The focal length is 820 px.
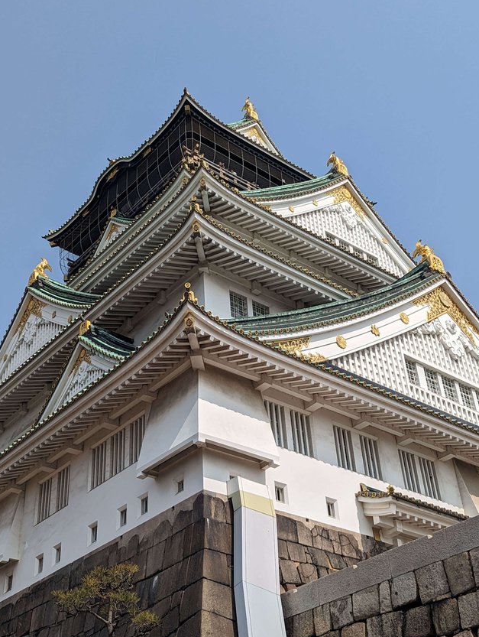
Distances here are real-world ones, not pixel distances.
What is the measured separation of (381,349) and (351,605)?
833 cm

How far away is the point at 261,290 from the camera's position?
22.9 metres

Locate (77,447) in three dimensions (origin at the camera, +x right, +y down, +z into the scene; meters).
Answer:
(-3.64, 2.90, 18.53)

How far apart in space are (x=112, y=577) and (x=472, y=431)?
9.45 m

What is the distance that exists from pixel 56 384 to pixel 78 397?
4.80 meters

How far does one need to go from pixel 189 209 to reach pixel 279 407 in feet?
26.9

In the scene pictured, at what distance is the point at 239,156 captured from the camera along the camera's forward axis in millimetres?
33351

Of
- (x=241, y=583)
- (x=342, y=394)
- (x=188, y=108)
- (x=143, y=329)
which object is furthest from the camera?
(x=188, y=108)

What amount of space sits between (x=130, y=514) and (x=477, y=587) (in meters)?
7.12

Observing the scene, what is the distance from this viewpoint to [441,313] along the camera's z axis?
2269 cm

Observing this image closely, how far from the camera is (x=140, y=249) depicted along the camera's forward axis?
2438 centimetres

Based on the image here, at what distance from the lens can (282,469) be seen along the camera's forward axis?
1633 centimetres

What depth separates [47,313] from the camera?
27.2 meters

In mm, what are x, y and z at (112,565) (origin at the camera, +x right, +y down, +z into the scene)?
(-2418, 4697, 15805)

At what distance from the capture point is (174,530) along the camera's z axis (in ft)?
48.8

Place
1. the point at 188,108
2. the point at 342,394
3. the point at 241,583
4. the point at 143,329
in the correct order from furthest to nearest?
the point at 188,108 → the point at 143,329 → the point at 342,394 → the point at 241,583

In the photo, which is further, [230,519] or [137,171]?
[137,171]

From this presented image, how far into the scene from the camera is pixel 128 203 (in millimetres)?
33490

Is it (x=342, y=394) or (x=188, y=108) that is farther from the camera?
(x=188, y=108)

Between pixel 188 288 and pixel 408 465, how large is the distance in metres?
7.02

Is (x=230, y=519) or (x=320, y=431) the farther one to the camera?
(x=320, y=431)

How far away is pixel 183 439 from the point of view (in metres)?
15.2

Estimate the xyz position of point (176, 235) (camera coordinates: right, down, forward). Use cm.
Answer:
(-158, -208, 2073)
